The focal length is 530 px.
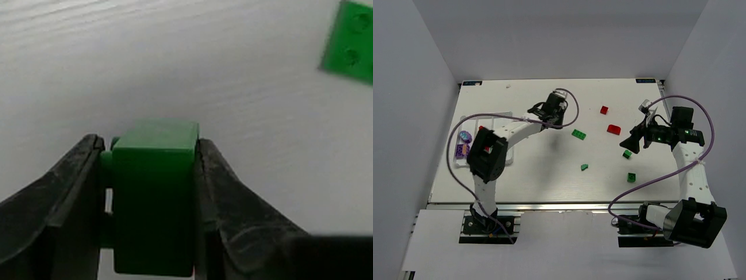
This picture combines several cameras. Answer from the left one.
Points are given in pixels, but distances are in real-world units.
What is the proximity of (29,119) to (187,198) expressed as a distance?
121mm

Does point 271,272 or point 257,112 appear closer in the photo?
point 271,272

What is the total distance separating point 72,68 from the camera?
8.72 inches

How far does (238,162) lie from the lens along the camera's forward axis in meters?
0.237

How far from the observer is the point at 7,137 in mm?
226

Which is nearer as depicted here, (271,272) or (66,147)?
(271,272)

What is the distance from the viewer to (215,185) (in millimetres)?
106

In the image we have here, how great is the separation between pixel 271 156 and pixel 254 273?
7.76 inches

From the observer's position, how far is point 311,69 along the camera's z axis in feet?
0.754

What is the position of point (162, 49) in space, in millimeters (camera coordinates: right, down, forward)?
(-10, -38, 223)

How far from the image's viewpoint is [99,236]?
12.9cm

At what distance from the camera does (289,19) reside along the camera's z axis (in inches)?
8.81

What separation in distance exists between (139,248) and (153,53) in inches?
4.40

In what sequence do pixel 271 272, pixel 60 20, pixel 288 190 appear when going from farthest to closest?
pixel 288 190 > pixel 60 20 > pixel 271 272

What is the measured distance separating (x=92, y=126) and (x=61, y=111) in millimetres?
15

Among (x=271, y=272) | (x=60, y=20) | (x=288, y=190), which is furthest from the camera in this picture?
(x=288, y=190)

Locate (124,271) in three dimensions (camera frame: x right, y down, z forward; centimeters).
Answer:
(-1.5, 3.2, 13.2)

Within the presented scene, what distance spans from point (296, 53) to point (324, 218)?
76mm

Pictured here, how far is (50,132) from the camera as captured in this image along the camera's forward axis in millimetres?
227

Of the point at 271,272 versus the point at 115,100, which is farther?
the point at 115,100

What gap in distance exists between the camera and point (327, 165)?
241 mm

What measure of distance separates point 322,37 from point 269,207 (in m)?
0.148

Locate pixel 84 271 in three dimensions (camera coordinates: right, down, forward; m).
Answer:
(-0.020, 0.026, 0.108)
